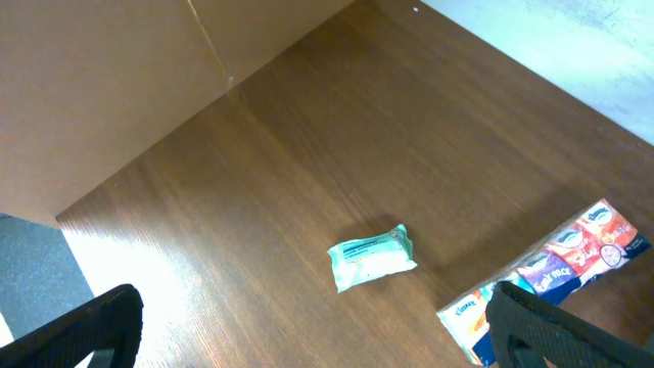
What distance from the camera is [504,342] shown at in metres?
0.086

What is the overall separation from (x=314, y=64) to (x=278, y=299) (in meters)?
0.438

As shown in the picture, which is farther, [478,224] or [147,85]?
[147,85]

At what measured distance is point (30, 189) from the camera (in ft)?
1.686

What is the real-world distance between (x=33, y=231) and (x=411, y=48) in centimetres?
182.9

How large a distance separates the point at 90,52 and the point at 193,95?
17.8cm

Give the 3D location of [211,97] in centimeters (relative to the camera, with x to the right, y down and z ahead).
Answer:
(-22.3, -16.7, 63.1)

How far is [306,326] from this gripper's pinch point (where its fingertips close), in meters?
0.405

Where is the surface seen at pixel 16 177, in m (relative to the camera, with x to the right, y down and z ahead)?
(-0.463, -0.012, 0.489)

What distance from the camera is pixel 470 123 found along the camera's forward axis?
564 mm

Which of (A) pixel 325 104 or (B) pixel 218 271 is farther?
(A) pixel 325 104

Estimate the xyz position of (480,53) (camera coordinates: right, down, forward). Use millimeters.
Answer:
(287, -247, 619)

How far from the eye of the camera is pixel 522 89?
1.901 ft

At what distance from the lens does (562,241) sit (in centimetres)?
41.7

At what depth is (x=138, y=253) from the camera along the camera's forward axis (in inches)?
21.03

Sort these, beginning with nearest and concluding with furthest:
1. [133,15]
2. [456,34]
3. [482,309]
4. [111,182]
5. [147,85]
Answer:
[482,309] → [133,15] → [147,85] → [111,182] → [456,34]

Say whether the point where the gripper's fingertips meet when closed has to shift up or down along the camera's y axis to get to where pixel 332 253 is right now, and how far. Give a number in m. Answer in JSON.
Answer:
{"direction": "down", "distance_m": 0.063}

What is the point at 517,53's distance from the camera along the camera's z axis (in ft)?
1.952

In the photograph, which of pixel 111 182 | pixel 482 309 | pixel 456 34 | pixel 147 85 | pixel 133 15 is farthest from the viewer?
pixel 456 34

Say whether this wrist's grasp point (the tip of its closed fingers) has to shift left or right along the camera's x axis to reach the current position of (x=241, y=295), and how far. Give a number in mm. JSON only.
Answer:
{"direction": "left", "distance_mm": 126}

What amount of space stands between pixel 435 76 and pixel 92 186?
65.2cm

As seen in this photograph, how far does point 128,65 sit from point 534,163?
2.104ft

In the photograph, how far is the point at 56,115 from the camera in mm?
467

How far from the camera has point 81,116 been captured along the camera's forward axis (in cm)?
49.0

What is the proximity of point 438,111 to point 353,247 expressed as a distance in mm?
291

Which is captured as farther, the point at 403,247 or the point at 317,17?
the point at 317,17

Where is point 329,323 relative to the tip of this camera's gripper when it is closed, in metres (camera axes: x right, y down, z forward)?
(0.003, 0.159, 0.367)
